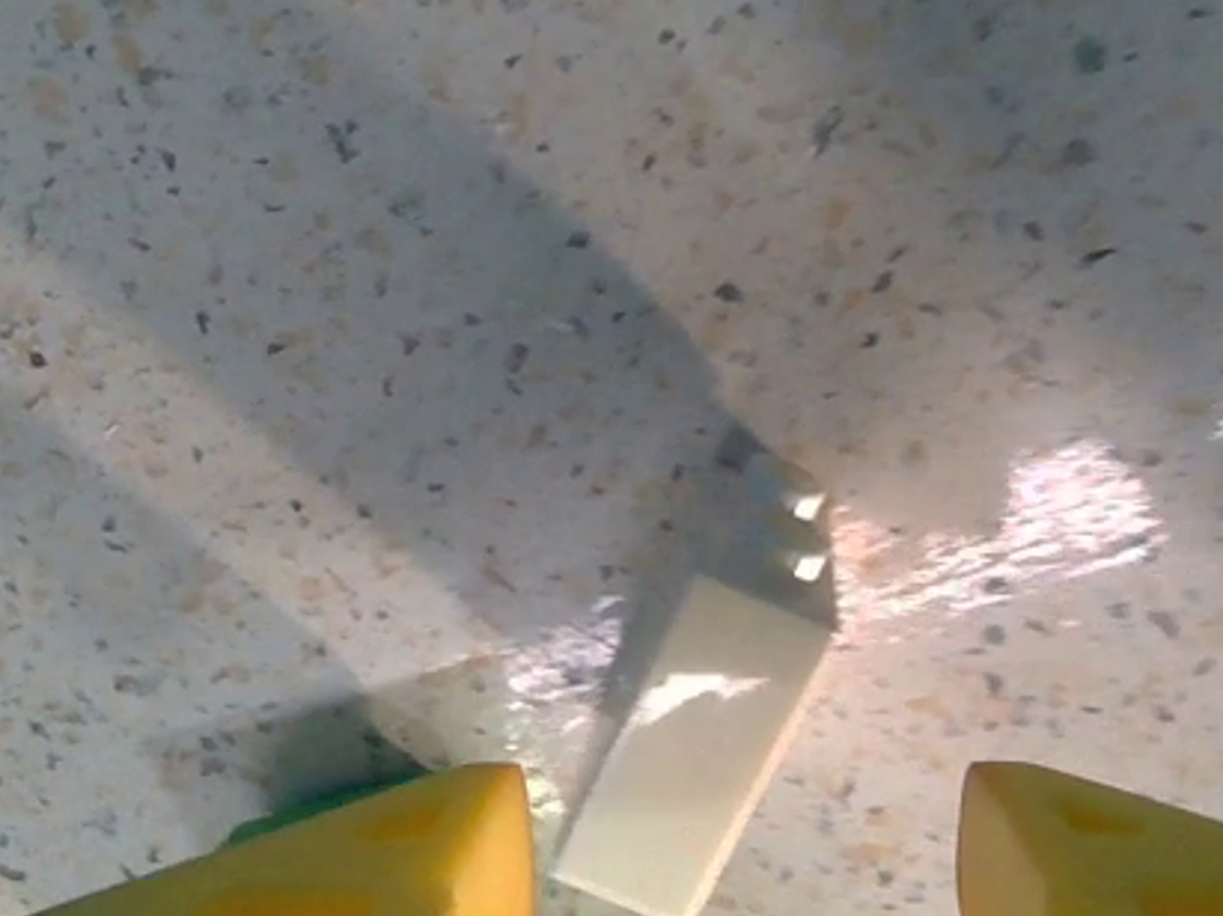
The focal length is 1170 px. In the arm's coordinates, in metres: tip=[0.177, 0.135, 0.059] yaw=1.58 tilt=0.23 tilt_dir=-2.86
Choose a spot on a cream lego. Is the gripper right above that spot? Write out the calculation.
Cream lego: pixel (697, 774)
Going straight down, the gripper lands at: (757, 696)
Offset right in the image ≈ -0.006 m
Offset up in the image ≈ -0.010 m
Image right, in the arm's axes = (cos(yaw), sin(yaw)) = (cos(1.58), sin(1.58)) = (-0.009, 1.000)
Image up, in the arm's axes = (-sin(yaw), cos(yaw)) = (-1.000, -0.009)
Move = offset right × image right + offset up × image up = -0.006 × (-0.009, 1.000) + (-0.010) × (-1.000, -0.009) = (0.010, -0.006) m
Target = tip + move = (0.177, 0.135) + (0.010, -0.006) = (0.187, 0.129) m
Distance to move = √(0.010² + (-0.006)²) = 0.012 m
Lined up (within 0.02 m)? 0.012 < 0.02, so yes
